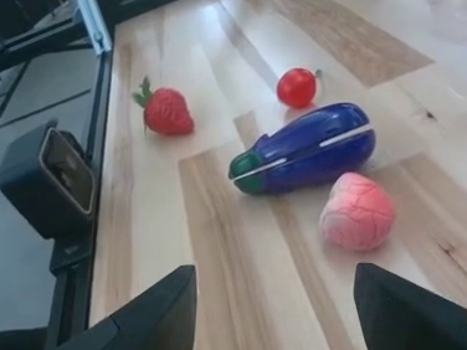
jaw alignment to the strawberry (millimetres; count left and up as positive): [60, 19]
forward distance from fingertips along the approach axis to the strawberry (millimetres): 183
